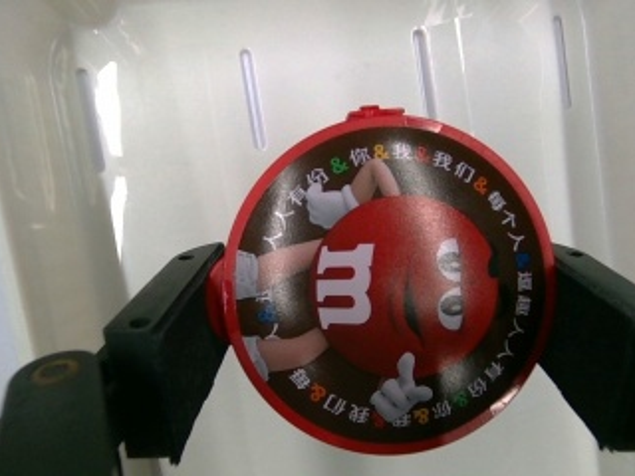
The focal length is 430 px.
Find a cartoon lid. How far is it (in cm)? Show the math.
Position in the image: (387, 298)
Edges: (270, 403), (506, 168)
Size in the image = √((506 - 270)² + (403 - 168)²) = 333 px
True size ≈ 6.0 cm
Distance = focal length · true size / size in the image = 430 · 6.0 / 333 = 7.7 cm
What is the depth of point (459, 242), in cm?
7.7
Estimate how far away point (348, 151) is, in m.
0.076
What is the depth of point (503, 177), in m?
0.077
